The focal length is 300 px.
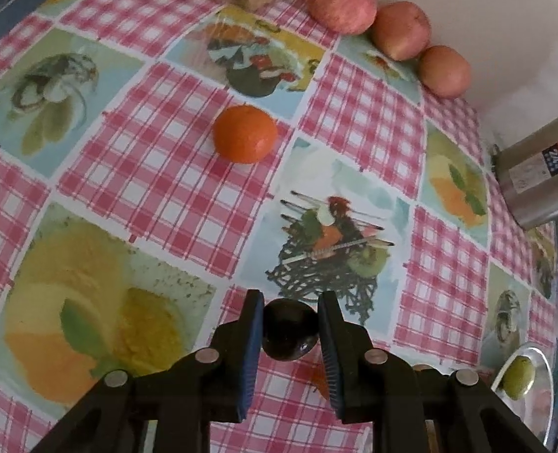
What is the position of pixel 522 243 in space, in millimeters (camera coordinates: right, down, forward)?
(322, 25, 306)

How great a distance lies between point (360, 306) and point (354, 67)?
0.227m

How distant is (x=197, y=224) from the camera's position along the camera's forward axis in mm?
169

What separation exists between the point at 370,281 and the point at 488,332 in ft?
0.538

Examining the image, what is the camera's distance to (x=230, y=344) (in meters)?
0.086

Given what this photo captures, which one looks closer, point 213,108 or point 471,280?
point 213,108

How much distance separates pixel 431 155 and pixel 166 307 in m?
0.266

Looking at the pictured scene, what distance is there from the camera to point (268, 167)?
0.197 meters

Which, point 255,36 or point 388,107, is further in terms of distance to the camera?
point 388,107

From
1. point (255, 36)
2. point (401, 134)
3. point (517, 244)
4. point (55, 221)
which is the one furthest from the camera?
point (517, 244)

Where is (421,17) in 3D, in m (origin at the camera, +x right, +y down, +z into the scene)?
(0.165, -0.243, 0.262)

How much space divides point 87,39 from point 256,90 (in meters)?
0.150

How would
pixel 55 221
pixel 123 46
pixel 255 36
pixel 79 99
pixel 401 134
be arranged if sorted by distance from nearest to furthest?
pixel 55 221 < pixel 79 99 < pixel 123 46 < pixel 255 36 < pixel 401 134

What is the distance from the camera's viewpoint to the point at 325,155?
21.7 centimetres

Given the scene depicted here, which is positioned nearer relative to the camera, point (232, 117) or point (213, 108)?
point (232, 117)

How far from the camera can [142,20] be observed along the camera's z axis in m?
0.192

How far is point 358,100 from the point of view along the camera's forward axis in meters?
0.249

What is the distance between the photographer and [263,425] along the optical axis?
0.478 feet

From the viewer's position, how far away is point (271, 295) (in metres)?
0.172

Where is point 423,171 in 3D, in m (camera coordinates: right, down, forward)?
(0.133, -0.050, 0.253)

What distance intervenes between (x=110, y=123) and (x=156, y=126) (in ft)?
0.104

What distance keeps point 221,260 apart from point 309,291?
57 mm

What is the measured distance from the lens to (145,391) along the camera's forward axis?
0.067 m
